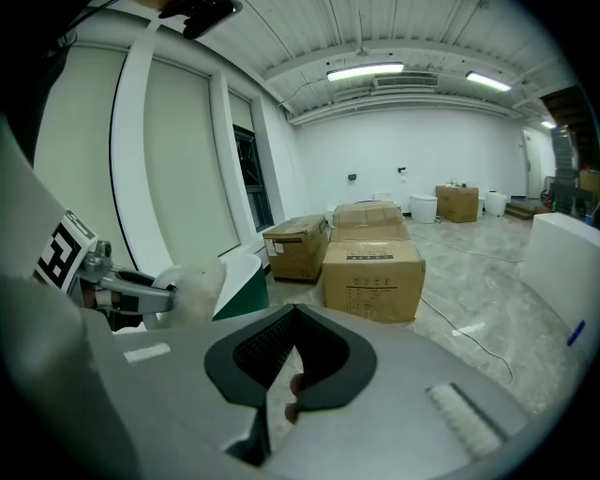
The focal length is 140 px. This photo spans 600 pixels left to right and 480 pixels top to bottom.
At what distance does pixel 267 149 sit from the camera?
6.162ft

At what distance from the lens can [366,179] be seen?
2748 mm

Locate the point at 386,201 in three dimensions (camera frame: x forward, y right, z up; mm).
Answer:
(1093, 754, 296)

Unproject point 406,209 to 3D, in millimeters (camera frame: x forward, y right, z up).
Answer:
(2640, 2334, 566)

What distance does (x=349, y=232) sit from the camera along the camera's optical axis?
1.005m

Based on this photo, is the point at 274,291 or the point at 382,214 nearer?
the point at 382,214

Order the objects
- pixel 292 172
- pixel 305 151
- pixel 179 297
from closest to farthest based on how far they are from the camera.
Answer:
1. pixel 179 297
2. pixel 292 172
3. pixel 305 151

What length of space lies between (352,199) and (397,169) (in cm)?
116.6

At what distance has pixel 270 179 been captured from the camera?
6.604 feet

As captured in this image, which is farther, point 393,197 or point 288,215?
point 393,197

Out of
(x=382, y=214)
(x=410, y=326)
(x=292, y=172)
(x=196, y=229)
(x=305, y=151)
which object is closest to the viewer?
(x=410, y=326)

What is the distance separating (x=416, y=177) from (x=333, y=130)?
2.034 m

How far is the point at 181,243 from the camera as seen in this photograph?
0.930 metres

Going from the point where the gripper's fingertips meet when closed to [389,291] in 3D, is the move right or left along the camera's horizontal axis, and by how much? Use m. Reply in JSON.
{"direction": "right", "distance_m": 0.484}

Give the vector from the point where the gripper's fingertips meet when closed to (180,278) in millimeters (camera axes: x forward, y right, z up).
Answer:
(51, -155, -6)

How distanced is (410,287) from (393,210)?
1.870 feet

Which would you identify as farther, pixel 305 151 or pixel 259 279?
pixel 305 151

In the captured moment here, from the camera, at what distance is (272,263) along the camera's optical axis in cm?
137.7

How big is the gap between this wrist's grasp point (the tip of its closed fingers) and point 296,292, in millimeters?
1215

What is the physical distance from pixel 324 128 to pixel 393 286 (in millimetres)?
3282

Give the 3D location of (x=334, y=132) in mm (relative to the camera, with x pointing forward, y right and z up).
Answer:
(2627, 762, 2210)

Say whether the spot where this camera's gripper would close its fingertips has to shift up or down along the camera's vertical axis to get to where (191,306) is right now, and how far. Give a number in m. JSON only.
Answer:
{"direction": "down", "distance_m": 0.040}

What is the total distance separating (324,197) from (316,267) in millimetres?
2235

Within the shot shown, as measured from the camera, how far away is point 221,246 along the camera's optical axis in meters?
1.294

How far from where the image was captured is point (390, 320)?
0.707 m

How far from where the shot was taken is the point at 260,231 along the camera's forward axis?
1.977 m

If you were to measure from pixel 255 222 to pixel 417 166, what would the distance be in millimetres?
3359
